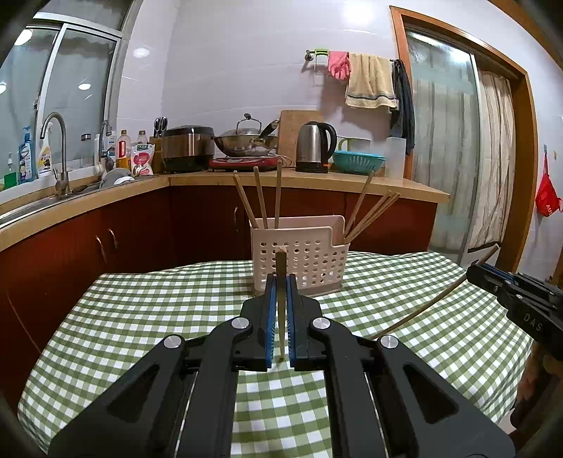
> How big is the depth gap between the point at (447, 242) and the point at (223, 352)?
1.391 meters
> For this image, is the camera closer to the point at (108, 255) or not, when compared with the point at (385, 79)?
yes
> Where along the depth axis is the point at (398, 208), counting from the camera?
0.697 meters
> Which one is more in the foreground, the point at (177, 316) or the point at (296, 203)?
the point at (177, 316)
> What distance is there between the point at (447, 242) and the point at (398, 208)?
1.266 meters
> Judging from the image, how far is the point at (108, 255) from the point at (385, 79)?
1.522 meters
